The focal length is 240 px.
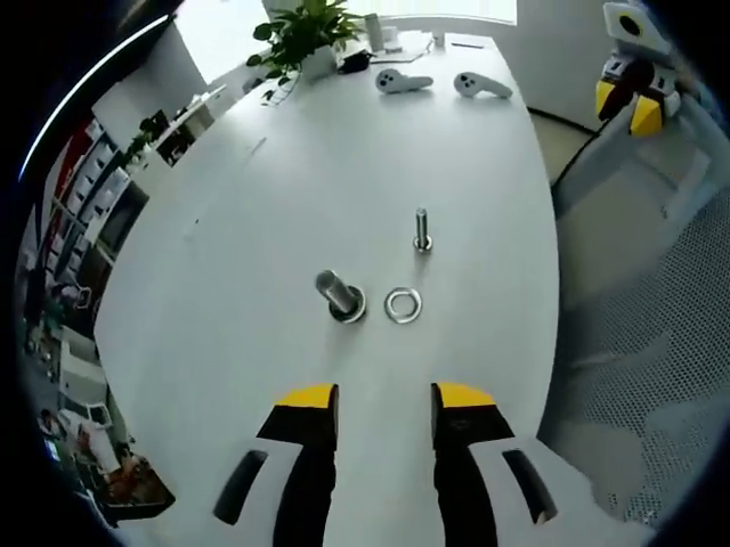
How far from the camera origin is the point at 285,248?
0.944ft

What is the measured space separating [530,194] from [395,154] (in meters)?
0.204

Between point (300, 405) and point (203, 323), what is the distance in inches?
11.11

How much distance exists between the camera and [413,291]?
0.232 meters

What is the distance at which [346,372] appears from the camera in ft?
0.696

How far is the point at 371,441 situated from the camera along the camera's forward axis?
180 mm

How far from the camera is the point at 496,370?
18.8cm

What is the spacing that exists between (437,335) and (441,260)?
0.078m

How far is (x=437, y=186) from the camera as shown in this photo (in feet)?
0.944

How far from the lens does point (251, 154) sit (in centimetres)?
43.5

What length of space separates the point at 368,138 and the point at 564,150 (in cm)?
184.7

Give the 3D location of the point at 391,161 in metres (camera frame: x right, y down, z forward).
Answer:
(0.016, -0.169, 0.324)

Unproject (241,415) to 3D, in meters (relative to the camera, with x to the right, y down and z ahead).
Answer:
(-0.157, 0.156, 0.205)

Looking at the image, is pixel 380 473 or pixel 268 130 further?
pixel 268 130

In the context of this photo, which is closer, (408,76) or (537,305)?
(537,305)

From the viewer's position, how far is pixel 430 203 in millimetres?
277

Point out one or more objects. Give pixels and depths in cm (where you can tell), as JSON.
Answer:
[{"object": "white worktop", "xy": [297, 171], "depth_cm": 35.8}, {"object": "large threaded stud", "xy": [338, 293], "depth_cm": 18.6}, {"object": "smaller bolt", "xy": [421, 229], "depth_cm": 21.5}, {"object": "potted plant", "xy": [305, 27]}]

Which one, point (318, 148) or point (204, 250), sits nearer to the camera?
point (204, 250)
